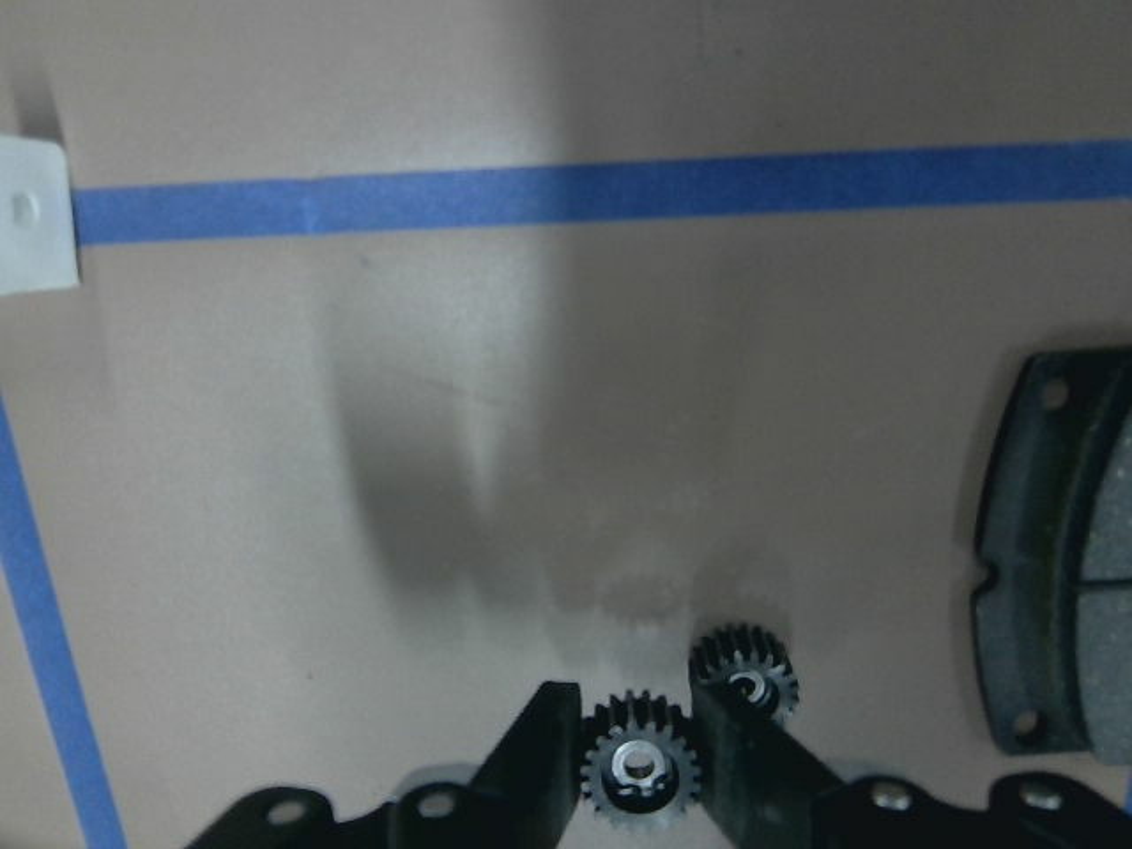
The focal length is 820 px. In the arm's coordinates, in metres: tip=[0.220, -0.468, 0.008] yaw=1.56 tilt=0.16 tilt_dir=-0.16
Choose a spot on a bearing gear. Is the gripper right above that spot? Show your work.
Bearing gear: at (745, 655)
Going straight down, the gripper lands at: (634, 721)
Error right in the picture ≈ 0.023 m
Error up in the picture ≈ 0.009 m
Picture right, in the arm's axes = (cos(yaw), sin(yaw)) = (cos(1.56), sin(1.56)) = (0.011, 1.000)
Picture up, in the arm's axes = (-sin(yaw), cos(yaw)) = (-1.000, 0.011)
Move = error right × picture right + error up × picture up = 0.023 × (0.011, 1.000) + 0.009 × (-1.000, 0.011) = (-0.009, 0.023) m
New position = tip + move = (0.220, -0.468) + (-0.009, 0.023) = (0.211, -0.445) m
Distance to move = √((-0.009)² + 0.023²) = 0.025 m
Lined up (within 0.02 m)? 0.025 ≥ 0.02, so no
